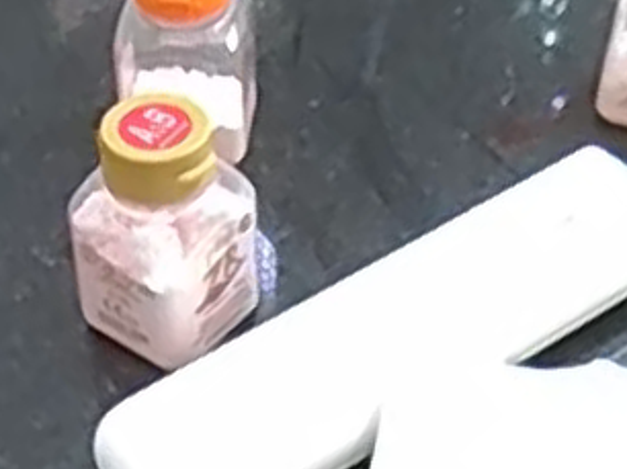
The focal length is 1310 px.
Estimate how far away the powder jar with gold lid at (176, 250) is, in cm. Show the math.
Edges: (163, 93), (165, 372)
Physical size ~ 7.7 cm
Size in the image = sqrt((165 - 163)**2 + (372 - 93)**2) = 279 px
Distance = focal length * physical size / size in the image = 1310 * 7.7 / 279 = 36.2 cm
